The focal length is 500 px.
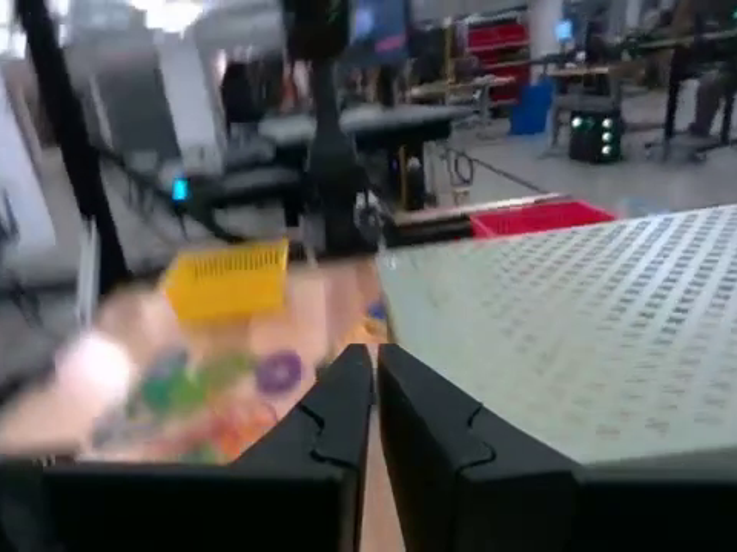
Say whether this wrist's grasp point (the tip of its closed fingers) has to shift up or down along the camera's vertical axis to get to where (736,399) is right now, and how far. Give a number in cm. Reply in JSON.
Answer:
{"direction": "down", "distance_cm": 2.3}

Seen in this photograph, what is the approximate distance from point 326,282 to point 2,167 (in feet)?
10.813

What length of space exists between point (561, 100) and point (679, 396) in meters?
5.789

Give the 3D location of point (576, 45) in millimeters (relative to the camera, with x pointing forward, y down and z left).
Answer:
(5036, -2250, -2012)

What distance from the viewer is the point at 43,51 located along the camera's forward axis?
0.617m

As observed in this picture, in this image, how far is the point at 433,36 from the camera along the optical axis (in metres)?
5.324

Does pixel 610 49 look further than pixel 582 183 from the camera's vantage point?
Yes

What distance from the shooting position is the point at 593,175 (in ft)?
15.006

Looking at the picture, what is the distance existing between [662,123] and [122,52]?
5060 mm

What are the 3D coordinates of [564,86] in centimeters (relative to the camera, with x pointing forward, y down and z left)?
(530.4, -194.6, -199.5)

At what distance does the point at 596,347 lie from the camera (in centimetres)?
21.6

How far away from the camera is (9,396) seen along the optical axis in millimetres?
474

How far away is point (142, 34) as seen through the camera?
4.338 meters

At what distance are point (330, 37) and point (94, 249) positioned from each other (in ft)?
1.458

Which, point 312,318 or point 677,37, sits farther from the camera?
point 677,37

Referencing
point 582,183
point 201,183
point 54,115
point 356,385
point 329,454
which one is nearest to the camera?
point 329,454

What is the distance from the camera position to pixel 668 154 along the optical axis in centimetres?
475.3

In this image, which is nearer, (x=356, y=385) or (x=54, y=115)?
(x=356, y=385)

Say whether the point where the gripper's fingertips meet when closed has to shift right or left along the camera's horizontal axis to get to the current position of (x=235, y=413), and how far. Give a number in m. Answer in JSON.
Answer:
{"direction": "left", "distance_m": 0.116}

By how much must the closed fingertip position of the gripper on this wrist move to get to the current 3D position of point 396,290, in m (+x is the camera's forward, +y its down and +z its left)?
(0.183, -0.011, -0.015)

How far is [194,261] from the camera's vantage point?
0.657 meters

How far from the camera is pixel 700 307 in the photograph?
0.240 m

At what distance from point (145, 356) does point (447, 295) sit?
38.9cm

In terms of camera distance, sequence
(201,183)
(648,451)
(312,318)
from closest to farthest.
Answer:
(648,451) < (312,318) < (201,183)

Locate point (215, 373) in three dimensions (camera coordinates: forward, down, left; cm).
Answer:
(48.5, 9.7, 15.3)

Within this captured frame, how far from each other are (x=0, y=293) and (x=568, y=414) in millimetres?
880

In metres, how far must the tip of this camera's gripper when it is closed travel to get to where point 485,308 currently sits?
0.160
